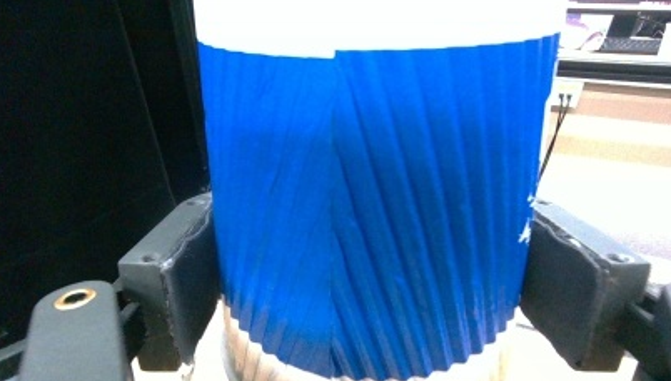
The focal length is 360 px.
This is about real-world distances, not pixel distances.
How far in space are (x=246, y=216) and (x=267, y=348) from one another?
0.026 metres

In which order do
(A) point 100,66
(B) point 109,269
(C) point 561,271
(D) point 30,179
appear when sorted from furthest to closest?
(B) point 109,269, (A) point 100,66, (D) point 30,179, (C) point 561,271

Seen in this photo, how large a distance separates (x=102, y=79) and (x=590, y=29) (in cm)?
162.2

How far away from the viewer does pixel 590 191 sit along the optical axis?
128.5cm

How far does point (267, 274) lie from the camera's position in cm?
6.2

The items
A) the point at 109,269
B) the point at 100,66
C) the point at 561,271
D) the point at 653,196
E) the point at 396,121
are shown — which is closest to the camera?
the point at 396,121

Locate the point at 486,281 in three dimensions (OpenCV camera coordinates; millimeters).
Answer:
(26, 16, 63)

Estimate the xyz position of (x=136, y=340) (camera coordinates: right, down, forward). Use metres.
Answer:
(-0.036, 0.027, 0.066)

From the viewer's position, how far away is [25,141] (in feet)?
2.736

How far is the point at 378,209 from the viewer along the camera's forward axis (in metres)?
0.053

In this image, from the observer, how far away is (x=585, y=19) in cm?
135.8

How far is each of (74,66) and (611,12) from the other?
5.713ft

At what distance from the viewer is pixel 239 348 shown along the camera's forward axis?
74 mm

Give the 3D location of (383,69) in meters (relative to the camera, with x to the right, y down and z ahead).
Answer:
(0.006, -0.015, 0.046)

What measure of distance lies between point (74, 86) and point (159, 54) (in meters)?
0.274

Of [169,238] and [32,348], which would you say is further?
[169,238]

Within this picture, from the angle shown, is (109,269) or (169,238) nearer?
(169,238)

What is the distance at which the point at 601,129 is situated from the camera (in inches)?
46.84

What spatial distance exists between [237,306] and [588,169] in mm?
1490

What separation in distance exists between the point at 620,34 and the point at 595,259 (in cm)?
176.4

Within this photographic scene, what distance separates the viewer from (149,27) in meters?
1.042

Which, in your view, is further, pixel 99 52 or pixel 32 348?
pixel 99 52

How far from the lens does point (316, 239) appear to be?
0.055m
